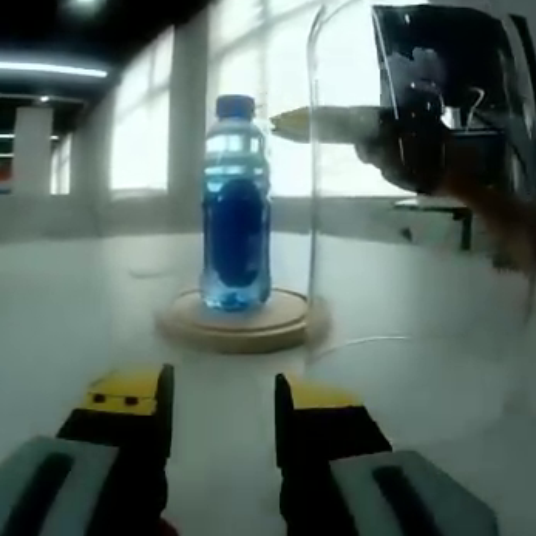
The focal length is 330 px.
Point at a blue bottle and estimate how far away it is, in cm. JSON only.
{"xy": [237, 166], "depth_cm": 29.8}
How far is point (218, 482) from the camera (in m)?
0.12
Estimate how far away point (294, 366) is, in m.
0.24
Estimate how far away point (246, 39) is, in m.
1.98
